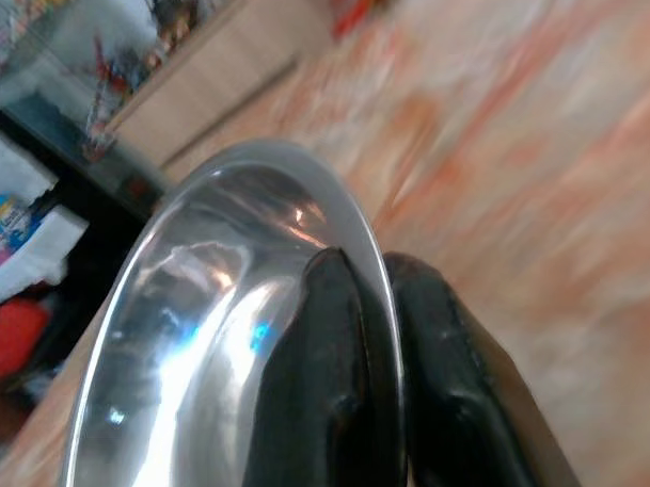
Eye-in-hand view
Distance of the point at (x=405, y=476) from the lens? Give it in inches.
I'd estimate 2.5 in.
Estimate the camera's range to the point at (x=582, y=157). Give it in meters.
The camera is 0.220 m from the point at (x=582, y=157).
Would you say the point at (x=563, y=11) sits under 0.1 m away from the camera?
nope
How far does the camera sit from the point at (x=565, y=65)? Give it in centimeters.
Somewhere near 28.2 cm.
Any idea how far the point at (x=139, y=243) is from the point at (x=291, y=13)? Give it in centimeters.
Approximately 88.3 cm.
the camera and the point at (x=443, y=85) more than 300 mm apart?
yep
